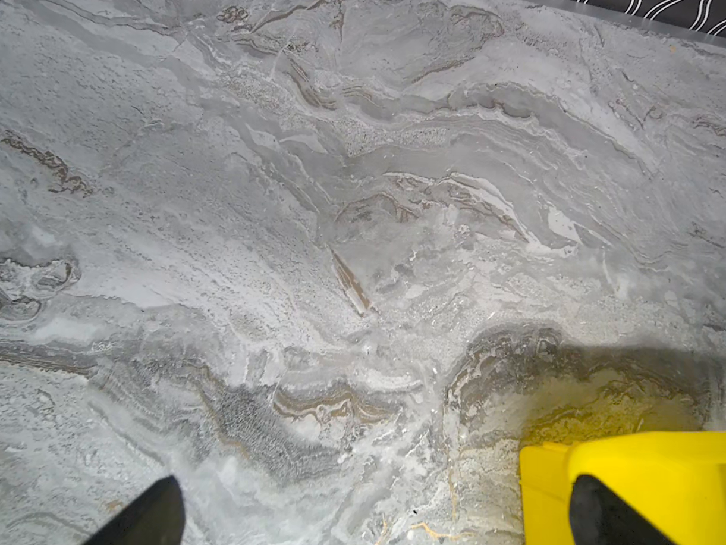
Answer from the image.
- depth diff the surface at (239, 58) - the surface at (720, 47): -7.6 centimetres.
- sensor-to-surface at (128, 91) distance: 31.2 centimetres.
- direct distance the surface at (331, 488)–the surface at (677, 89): 46.8 centimetres.
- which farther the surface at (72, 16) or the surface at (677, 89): The surface at (677, 89).
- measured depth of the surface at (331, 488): 26.0 centimetres.
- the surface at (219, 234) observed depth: 29.3 centimetres.
